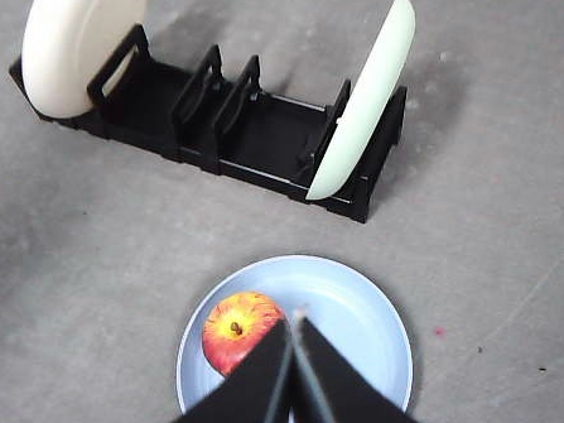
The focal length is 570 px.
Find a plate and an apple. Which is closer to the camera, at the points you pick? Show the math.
Plate: at (90, 0), depth ≈ 51.6 cm
Apple: at (239, 322), depth ≈ 46.6 cm
Comparison: 46.6 < 51.6
Closer to the camera: apple
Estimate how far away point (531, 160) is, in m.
0.59
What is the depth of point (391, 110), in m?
0.54
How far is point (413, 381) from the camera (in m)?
0.49
